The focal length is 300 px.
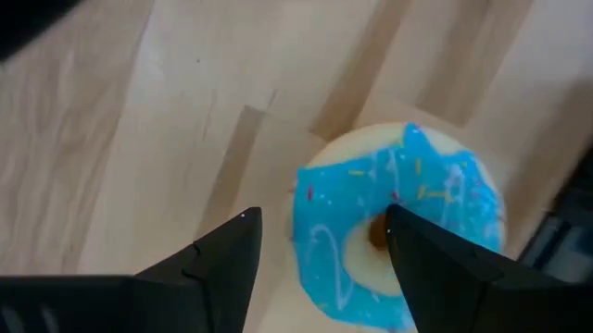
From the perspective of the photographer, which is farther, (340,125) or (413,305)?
(340,125)

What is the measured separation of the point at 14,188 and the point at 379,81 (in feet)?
0.52

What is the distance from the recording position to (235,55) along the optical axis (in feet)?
0.37

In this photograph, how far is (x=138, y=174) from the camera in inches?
4.94

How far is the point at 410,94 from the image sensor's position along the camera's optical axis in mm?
118

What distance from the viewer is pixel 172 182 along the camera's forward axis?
0.415 feet

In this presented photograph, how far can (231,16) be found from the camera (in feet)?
0.36

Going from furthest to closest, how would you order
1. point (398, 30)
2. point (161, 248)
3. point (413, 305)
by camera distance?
point (161, 248) → point (398, 30) → point (413, 305)

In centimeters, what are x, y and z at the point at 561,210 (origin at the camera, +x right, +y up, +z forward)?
(11.6, -1.8, 13.1)

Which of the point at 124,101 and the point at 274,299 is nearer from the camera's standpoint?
the point at 124,101

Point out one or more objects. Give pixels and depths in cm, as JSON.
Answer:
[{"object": "blue-iced donut", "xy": [408, 198], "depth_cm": 9.9}]

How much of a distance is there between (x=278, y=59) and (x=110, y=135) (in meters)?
0.07

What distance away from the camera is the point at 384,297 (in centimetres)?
10.9

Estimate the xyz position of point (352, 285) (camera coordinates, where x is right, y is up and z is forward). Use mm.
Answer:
(19, -42, 107)

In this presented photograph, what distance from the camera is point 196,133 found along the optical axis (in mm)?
121

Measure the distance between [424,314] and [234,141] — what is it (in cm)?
8.9

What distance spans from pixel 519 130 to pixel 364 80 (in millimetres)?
68

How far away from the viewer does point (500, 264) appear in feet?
0.21
